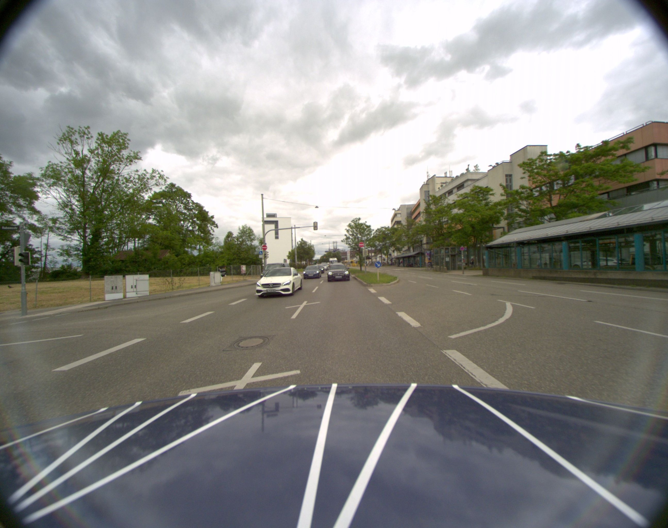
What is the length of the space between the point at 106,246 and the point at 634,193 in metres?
56.6

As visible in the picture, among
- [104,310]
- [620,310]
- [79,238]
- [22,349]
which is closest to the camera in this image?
[22,349]

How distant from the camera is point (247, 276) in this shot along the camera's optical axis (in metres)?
31.2

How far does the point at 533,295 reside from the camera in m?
9.51

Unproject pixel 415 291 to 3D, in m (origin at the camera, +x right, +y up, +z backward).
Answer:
(3.67, -1.14, -10.82)

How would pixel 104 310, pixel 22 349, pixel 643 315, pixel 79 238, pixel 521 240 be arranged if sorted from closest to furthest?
pixel 22 349 < pixel 643 315 < pixel 104 310 < pixel 521 240 < pixel 79 238

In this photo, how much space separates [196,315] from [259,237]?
84.6 feet

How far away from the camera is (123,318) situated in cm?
879

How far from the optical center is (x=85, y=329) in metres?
7.22

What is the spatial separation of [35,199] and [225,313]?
38.8 m

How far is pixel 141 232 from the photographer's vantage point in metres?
26.6

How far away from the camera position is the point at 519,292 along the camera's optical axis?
10286 millimetres

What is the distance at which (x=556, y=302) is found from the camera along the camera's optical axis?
7850 mm

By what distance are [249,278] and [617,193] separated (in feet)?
150

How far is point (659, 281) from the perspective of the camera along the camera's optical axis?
11.0 m

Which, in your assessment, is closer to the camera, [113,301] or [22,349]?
[22,349]

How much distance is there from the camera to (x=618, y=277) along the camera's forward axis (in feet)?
41.1

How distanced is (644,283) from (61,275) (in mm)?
57562

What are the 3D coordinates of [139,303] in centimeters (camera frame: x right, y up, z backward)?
(-1070, -198, -1280)

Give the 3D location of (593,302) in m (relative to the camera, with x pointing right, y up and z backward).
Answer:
(8.68, -1.21, -7.87)

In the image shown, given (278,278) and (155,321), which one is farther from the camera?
(278,278)

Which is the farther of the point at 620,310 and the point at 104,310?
the point at 104,310

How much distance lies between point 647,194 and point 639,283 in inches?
845
